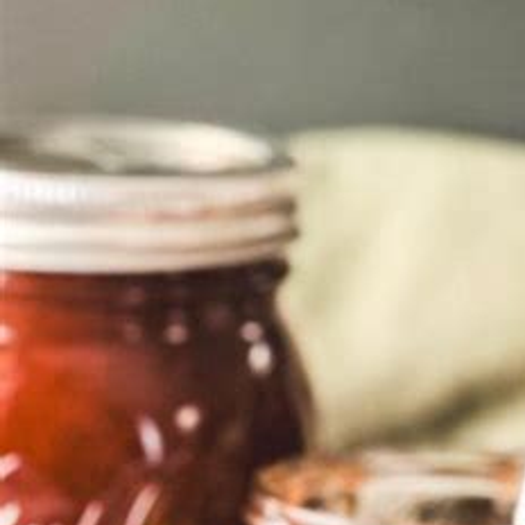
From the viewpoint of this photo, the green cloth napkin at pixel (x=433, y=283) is 34.4 in away.
